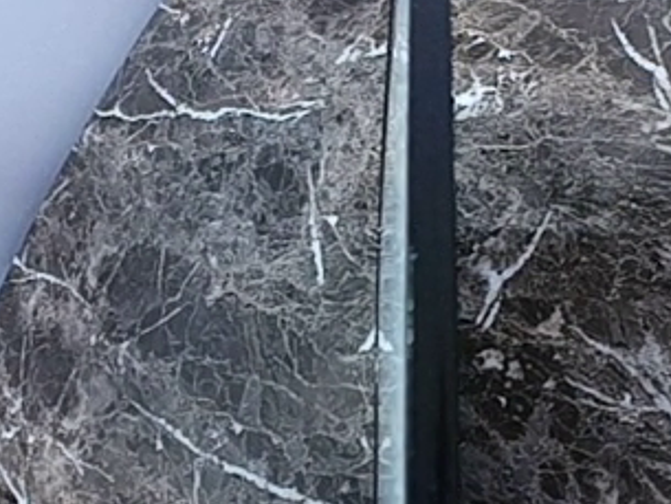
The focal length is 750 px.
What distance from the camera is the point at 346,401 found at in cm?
40.9

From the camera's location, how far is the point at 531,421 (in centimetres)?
34.3

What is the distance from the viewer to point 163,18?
68.4 centimetres

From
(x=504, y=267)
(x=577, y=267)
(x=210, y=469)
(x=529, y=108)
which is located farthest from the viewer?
(x=210, y=469)

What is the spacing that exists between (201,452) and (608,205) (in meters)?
0.284

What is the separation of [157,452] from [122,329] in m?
0.108

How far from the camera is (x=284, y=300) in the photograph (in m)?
0.462

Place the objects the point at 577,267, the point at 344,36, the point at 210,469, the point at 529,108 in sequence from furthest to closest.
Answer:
the point at 344,36
the point at 210,469
the point at 529,108
the point at 577,267

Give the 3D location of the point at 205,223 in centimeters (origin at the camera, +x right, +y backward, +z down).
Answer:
(-9.3, -53.4, -2.1)

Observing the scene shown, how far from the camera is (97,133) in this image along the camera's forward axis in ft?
2.211

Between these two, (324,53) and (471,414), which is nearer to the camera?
(471,414)

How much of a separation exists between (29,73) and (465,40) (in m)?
0.443

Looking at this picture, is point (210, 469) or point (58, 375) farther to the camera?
point (58, 375)

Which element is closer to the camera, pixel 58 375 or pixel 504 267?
pixel 504 267

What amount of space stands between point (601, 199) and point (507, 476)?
146 mm

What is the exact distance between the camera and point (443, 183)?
0.090 metres

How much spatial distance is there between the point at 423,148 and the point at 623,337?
27.4cm

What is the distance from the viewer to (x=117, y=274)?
0.577 metres

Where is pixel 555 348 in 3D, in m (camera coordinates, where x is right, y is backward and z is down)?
(0.106, -0.350, 0.046)

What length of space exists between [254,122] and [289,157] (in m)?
0.055

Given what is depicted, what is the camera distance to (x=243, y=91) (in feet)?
1.858

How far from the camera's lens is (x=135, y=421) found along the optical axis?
505 millimetres

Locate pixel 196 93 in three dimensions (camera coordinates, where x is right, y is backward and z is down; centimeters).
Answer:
(-11.4, -60.2, -12.9)
